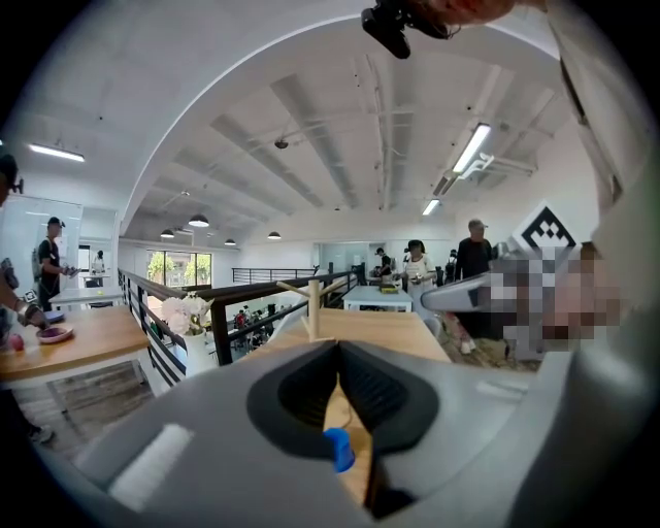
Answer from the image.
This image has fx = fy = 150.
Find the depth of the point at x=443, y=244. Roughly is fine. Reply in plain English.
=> Roughly 532 centimetres.
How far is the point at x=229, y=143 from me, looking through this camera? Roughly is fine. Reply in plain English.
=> Roughly 251 centimetres.
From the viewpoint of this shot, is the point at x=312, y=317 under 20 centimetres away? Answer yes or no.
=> no
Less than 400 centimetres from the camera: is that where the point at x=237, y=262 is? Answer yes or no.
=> no
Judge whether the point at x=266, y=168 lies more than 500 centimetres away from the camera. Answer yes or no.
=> no
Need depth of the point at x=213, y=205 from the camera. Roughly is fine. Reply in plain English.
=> Depth: 466 centimetres.
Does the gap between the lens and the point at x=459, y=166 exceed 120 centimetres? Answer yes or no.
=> yes
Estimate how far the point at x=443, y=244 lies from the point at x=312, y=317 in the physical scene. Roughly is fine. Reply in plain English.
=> Just about 666 centimetres.
